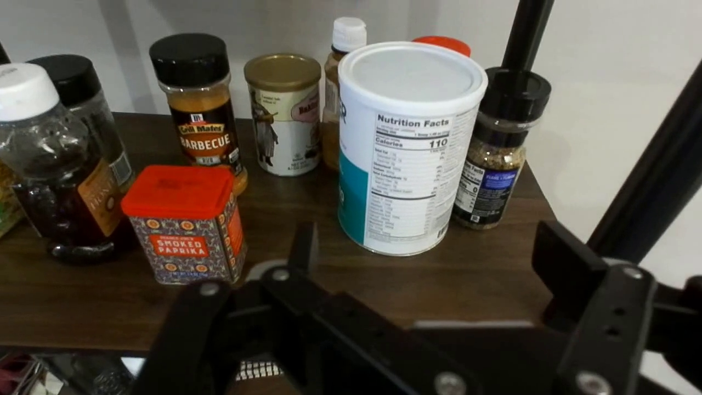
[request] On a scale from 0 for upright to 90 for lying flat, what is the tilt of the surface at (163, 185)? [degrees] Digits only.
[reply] 89
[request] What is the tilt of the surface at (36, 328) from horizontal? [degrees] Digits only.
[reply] 0
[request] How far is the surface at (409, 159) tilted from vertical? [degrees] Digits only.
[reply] 1
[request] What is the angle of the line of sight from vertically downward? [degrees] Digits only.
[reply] 49
